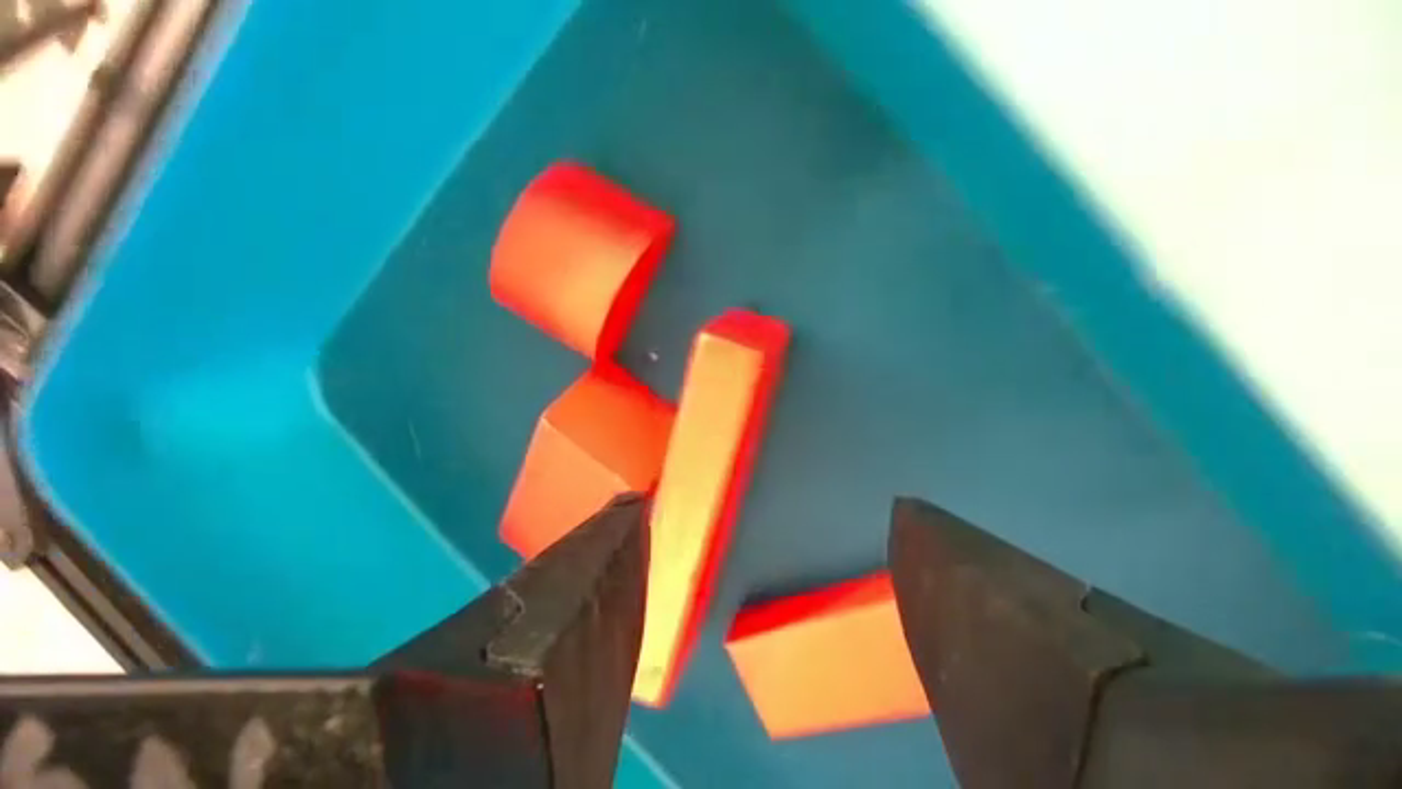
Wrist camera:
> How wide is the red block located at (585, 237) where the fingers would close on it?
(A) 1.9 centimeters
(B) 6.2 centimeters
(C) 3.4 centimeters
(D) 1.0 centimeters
C
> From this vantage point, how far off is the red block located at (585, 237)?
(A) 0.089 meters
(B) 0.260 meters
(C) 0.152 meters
C
